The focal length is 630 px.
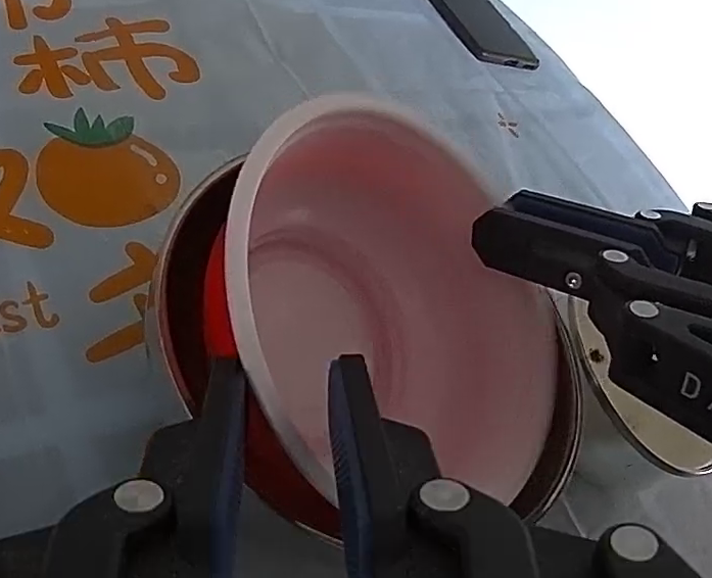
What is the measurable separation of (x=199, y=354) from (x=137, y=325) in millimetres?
70

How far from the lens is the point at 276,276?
0.185m

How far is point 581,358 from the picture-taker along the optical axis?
8.37 inches

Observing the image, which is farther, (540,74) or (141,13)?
(540,74)

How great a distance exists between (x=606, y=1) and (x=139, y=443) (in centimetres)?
168.1

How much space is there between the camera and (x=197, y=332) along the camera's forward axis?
5.40 inches

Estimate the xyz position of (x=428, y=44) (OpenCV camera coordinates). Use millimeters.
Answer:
(52, -164, 403)

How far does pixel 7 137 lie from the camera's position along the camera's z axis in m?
0.208

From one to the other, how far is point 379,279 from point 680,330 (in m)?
0.105

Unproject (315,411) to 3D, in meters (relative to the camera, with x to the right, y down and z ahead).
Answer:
(-0.011, 0.036, 0.181)

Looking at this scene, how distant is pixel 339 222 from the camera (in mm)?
196

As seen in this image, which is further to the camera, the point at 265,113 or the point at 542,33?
the point at 542,33

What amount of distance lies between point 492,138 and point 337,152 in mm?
212

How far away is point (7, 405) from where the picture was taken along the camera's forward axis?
159mm

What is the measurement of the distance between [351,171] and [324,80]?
0.153m

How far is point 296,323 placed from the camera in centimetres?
18.6

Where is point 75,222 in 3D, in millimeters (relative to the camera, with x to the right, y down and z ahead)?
(-98, -22, 203)

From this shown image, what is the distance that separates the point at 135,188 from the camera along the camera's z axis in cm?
22.4

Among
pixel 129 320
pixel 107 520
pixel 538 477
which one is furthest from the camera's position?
pixel 129 320

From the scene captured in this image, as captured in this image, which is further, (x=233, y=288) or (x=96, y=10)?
(x=96, y=10)

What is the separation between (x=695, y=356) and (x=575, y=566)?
2.26 inches

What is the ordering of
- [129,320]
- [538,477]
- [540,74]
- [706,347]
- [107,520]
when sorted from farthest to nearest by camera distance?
[540,74] → [129,320] → [538,477] → [706,347] → [107,520]

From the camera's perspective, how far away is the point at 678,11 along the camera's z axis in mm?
1305
